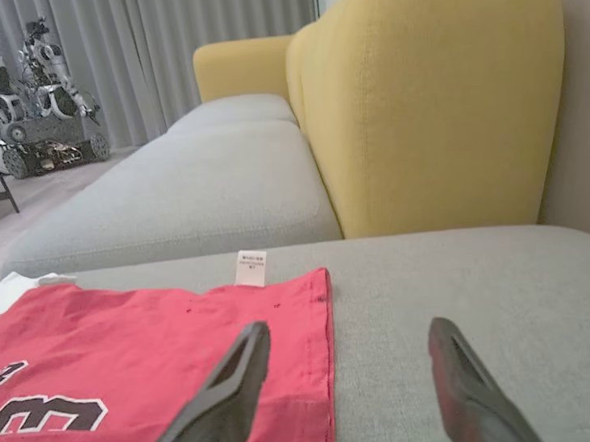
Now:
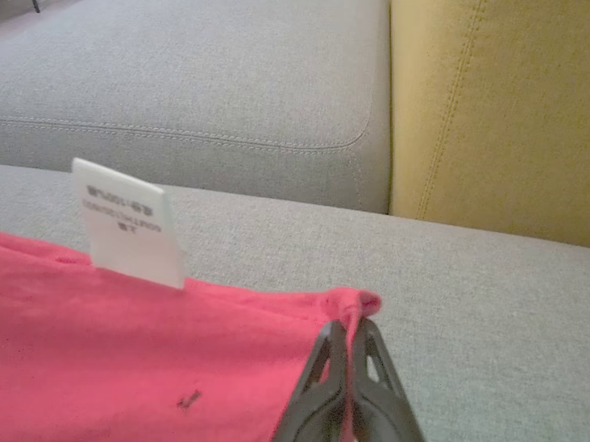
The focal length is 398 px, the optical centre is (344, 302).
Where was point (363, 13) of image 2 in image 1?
[294, 150]
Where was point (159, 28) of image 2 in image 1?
[163, 184]
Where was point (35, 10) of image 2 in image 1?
[15, 211]
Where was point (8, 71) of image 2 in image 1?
[69, 227]
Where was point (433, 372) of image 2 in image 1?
[389, 274]
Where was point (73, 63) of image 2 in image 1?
[114, 213]
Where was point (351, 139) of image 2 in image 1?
[311, 216]
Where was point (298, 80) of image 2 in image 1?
[267, 192]
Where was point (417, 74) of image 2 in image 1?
[342, 167]
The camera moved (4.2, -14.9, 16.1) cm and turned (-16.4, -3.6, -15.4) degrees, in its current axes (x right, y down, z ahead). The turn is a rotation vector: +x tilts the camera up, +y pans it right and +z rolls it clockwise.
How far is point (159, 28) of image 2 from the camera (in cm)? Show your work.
Match in image 1: (163, 184)
Lens distortion: too large to triangulate
Depth ≈ 51.5 cm
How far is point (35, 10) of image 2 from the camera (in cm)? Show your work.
Match in image 1: (15, 211)
Lens distortion: too large to triangulate
Depth ≈ 168.7 cm
